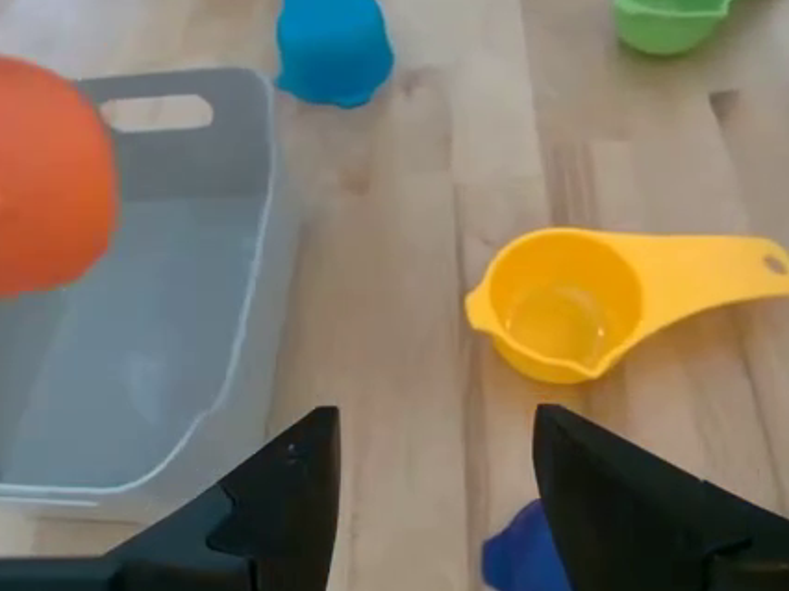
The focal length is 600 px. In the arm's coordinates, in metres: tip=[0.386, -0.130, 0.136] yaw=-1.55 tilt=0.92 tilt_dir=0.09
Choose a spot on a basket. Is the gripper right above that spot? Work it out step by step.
Basket: pixel (134, 382)
Where the gripper would land: (443, 579)
Error right in the image ≈ -0.141 m
Error up in the image ≈ 0.092 m
Image right, in the arm's axes = (cos(yaw), sin(yaw)) = (cos(-1.55), sin(-1.55)) = (0.021, -1.000)
Image up, in the arm's axes = (-sin(yaw), cos(yaw)) = (1.000, 0.021)
Move = error right × image right + error up × image up = -0.141 × (0.021, -1.000) + 0.092 × (1.000, 0.021) = (0.089, 0.143) m
New position = tip + move = (0.386, -0.130) + (0.089, 0.143) = (0.475, 0.013) m
Distance to move = √(0.089² + 0.143²) = 0.168 m
Lined up (within 0.02 m)? 0.168 ≥ 0.02, so no
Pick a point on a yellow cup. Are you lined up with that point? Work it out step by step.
Yellow cup: pixel (575, 312)
Where the gripper would land: (443, 579)
Error right in the image ≈ 0.065 m
Error up in the image ≈ 0.109 m
Image right, in the arm's axes = (cos(yaw), sin(yaw)) = (cos(-1.55), sin(-1.55)) = (0.021, -1.000)
Image up, in the arm's axes = (-sin(yaw), cos(yaw)) = (1.000, 0.021)
Move = error right × image right + error up × image up = 0.065 × (0.021, -1.000) + 0.109 × (1.000, 0.021) = (0.110, -0.063) m
New position = tip + move = (0.386, -0.130) + (0.110, -0.063) = (0.496, -0.193) m
Distance to move = √(0.110² + (-0.063)²) = 0.127 m
Lined up (within 0.02 m)? 0.127 ≥ 0.02, so no
